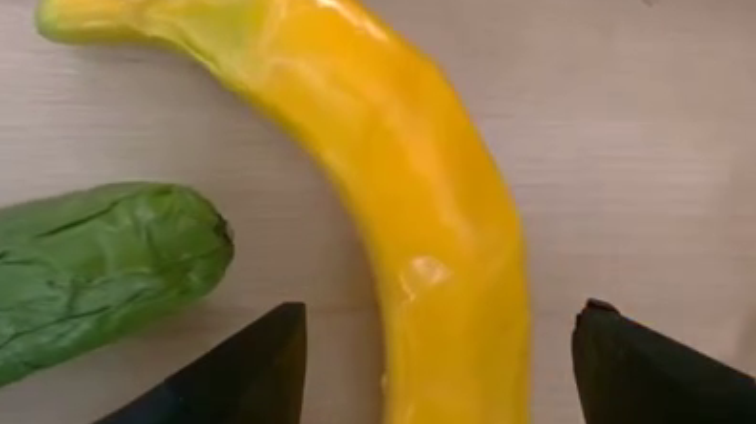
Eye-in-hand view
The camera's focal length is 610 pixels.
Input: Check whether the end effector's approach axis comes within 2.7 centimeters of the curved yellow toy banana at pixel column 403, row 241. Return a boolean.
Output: true
